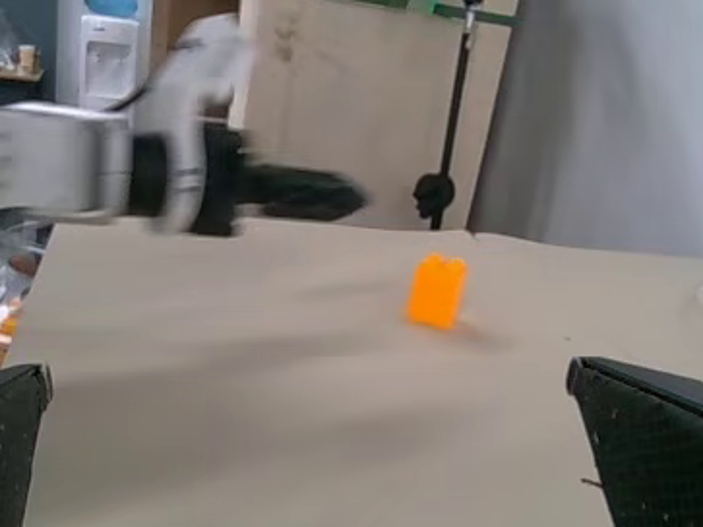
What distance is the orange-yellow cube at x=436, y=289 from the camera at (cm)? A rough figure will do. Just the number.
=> 55
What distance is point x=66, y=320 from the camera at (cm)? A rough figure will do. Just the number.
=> 45
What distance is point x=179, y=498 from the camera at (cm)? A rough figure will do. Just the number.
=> 30
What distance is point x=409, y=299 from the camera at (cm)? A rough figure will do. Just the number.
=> 59
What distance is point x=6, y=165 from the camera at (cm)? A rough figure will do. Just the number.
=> 34
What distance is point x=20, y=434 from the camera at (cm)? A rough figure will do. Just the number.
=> 9
